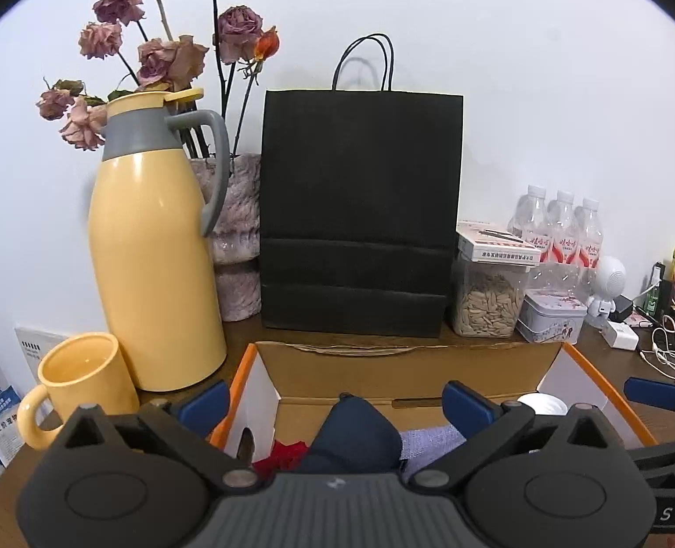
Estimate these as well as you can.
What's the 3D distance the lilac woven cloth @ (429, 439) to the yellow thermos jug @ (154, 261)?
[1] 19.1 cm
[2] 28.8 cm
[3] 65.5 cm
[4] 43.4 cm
[2] 28.8 cm
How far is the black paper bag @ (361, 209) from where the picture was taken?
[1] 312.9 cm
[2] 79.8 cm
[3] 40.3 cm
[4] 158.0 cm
[3] 40.3 cm
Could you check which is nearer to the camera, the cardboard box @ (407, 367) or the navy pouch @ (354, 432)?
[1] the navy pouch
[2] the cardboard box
[1] the navy pouch
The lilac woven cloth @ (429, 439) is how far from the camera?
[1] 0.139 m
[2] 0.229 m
[2] 0.229 m
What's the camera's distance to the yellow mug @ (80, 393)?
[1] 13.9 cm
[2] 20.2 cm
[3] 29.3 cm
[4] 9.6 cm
[2] 20.2 cm
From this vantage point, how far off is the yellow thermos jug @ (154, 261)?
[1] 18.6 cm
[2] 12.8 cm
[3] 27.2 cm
[3] 27.2 cm
